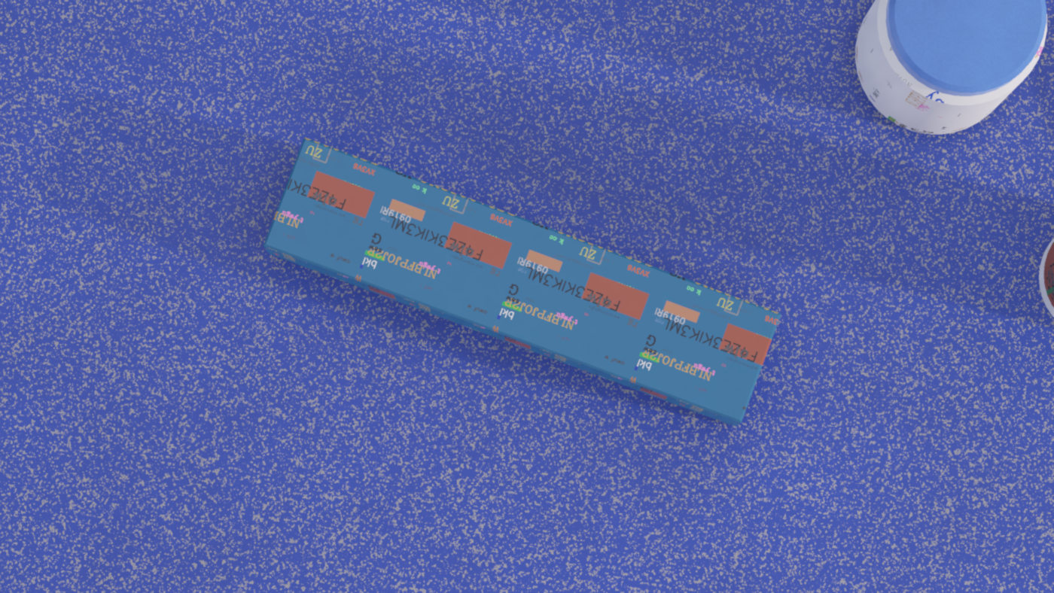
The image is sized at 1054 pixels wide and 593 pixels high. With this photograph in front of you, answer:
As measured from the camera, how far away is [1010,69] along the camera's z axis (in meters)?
1.481

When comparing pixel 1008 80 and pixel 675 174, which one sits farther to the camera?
pixel 675 174

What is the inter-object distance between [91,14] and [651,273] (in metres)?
0.245

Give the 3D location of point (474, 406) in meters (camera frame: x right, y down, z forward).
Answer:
(-0.020, 0.043, 1.594)

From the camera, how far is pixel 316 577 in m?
1.589

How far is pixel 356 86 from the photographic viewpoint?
1603 mm

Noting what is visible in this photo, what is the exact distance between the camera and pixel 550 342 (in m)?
1.557

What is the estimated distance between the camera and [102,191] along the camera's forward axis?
1.600m

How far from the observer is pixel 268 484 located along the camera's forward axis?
1.592 meters

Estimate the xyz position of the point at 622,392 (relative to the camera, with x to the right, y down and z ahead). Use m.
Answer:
(0.037, 0.037, 1.595)

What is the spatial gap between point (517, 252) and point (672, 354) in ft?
0.232

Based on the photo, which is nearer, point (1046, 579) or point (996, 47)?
point (996, 47)

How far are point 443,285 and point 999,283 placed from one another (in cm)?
22.0

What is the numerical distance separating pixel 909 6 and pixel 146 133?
1.027 ft

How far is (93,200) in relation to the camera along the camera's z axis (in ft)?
5.247

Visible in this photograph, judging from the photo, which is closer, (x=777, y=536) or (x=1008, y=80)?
(x=1008, y=80)

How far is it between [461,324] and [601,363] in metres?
0.066

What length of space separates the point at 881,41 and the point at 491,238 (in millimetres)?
170

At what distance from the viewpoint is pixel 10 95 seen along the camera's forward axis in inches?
63.08

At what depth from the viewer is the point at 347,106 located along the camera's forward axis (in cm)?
160.2

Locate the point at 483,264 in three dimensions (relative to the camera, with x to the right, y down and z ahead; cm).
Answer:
(-1.6, -1.2, 155.9)
